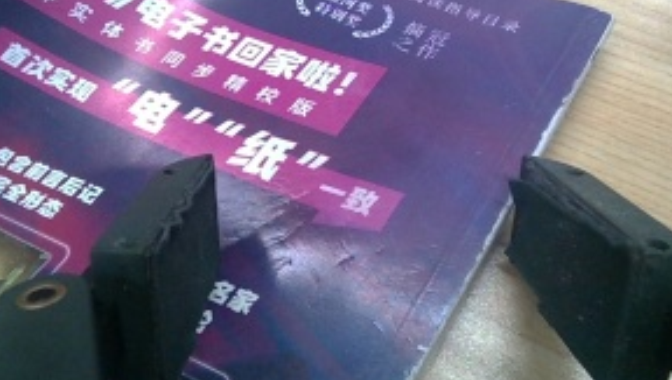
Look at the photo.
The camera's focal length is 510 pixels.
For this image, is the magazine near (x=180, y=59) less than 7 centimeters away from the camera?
nope

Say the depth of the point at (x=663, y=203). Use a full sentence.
Looking through the camera, the point at (x=663, y=203) is about 10.9 centimeters away.

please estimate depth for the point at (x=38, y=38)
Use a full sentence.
The point at (x=38, y=38) sits 13.7 centimeters from the camera.

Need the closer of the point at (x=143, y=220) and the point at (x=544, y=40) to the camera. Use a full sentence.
The point at (x=143, y=220) and the point at (x=544, y=40) differ in depth, and the closer of them is the point at (x=143, y=220).

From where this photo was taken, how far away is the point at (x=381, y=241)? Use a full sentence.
The point at (x=381, y=241) sits 10.2 centimeters from the camera.

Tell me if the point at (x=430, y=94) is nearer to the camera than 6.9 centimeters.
nope

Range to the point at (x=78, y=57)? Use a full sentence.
Relative to the camera, the point at (x=78, y=57) sits at a depth of 13.4 centimeters.

